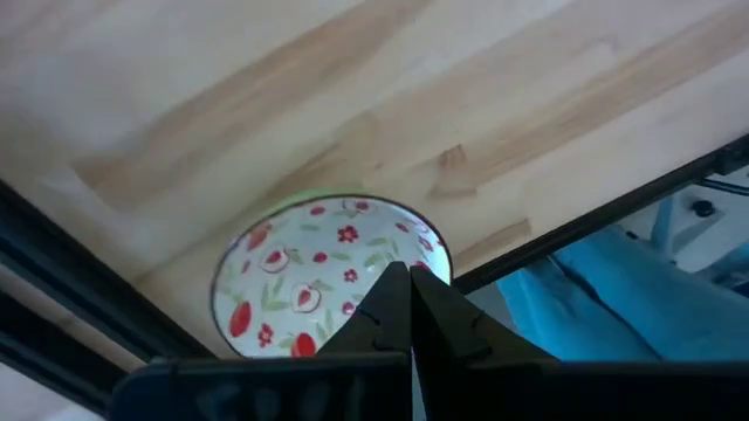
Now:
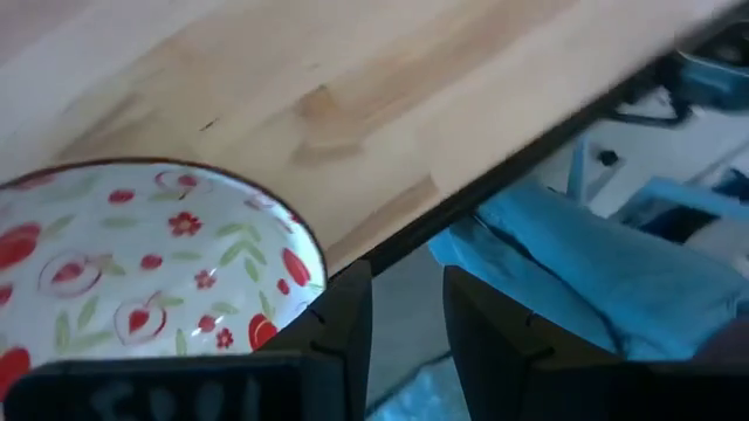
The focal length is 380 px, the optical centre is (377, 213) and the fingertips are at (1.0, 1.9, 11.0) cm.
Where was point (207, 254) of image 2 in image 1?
[356, 257]
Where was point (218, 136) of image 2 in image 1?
[380, 175]
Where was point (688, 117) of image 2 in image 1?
out of view
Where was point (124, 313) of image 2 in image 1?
[296, 291]
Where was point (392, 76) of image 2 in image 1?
[511, 141]
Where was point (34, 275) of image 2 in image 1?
[259, 256]
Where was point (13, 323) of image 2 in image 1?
[246, 285]
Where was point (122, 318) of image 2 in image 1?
[295, 294]
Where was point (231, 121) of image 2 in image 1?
[392, 165]
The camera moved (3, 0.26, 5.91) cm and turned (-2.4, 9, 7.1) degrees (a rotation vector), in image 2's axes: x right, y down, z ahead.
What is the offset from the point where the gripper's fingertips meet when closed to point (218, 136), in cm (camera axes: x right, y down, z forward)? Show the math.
In image 1: (380, 175)
Lens distortion: small
Corrected for the turn = (380, 175) rotated by (2.4, -9, -7.1) degrees = (314, 162)
Shift in x = 314 - 218 = 96 px
Pixels from centre = 314 - 377 = -63 px
Depth = (focal length · move right - pixels from centre · move ahead) / shift = (380 · 3 - (-63) · 5.91) / 96 = (1140 - (-372.33)) / 96 = 1512.33 / 96 = 15.8 cm
Right of the camera = (x - centre x) · depth / focal length = (218 - 377) · 15.8 / 380 = -6.6 cm
Down from the camera = (y - centre y) · depth / focal length = (136 - 213) · 15.8 / 380 = -3.2 cm
From the fingertips = (right, down, depth) - fingertips = (-6.6, -3.2, 15.8) - (1.0, 1.9, 11.0) = (-7.6, -5.1, 4.8) cm
Would closing now pinch that exact spot? no
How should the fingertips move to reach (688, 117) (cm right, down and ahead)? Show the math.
In image 1: out of view, so can't triangulate
Depth ≈ 22.6 cm
Right of the camera ≈ 18.8 cm
Down from the camera ≈ -5.8 cm
From the fingertips = (right, down, depth) - fingertips = (18.8, -5.8, 22.6) - (1.0, 1.9, 11.0) = (17.8, -7.7, 11.6) cm
Would closing now pinch that exact spot? no
